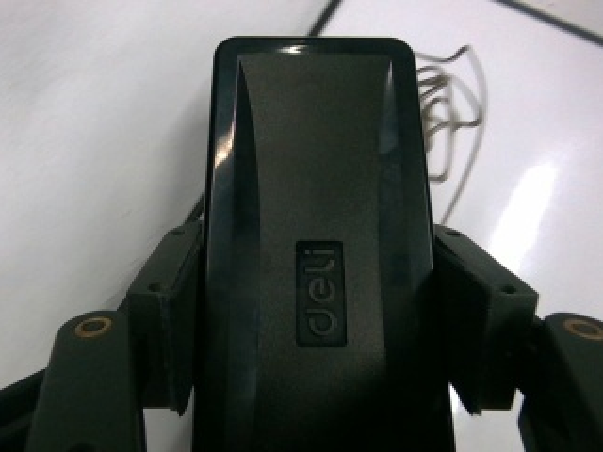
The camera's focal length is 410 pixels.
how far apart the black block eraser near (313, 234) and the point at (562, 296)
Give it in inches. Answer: 3 in
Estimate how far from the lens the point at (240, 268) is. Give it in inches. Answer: 3 in
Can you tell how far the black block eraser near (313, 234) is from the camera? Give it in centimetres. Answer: 8 cm
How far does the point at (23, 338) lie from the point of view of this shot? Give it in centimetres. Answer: 11 cm
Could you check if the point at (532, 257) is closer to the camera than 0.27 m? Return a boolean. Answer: true
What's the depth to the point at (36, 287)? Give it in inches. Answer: 5 in
